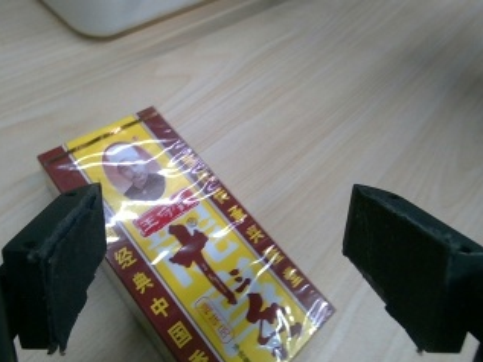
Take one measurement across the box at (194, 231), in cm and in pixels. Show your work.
Real size ~ 5.8 cm
Opposite edges: (127, 291), (234, 196)
Apparent size = sqrt((234 - 127)**2 + (291 - 196)**2) = 143 px
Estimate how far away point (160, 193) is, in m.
0.136
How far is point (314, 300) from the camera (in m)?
0.124
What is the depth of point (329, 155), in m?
0.201
